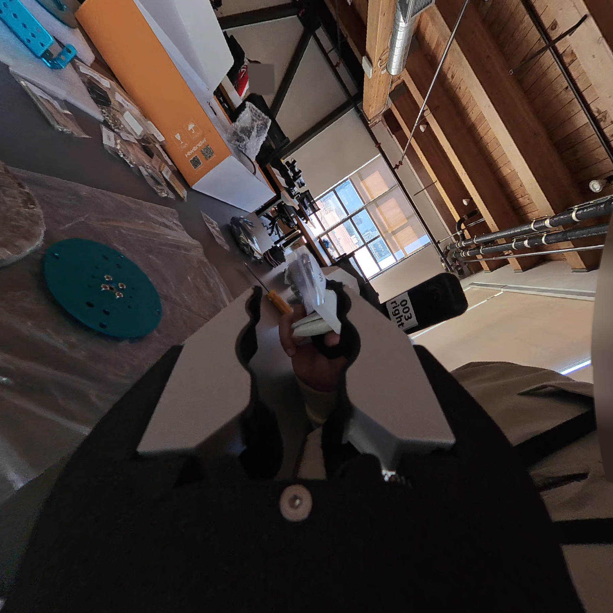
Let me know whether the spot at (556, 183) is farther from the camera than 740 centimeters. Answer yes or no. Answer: no
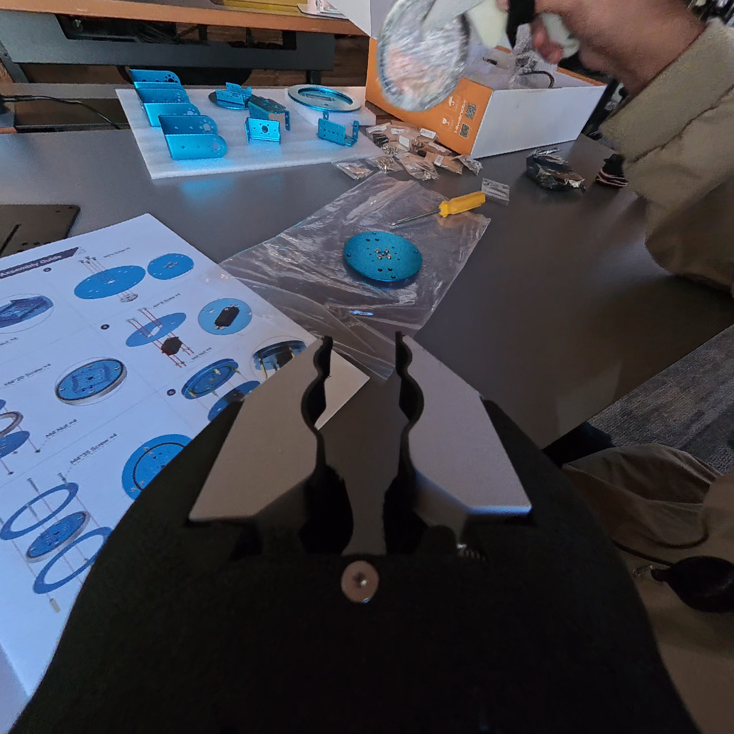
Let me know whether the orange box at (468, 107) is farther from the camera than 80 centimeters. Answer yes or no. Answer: no
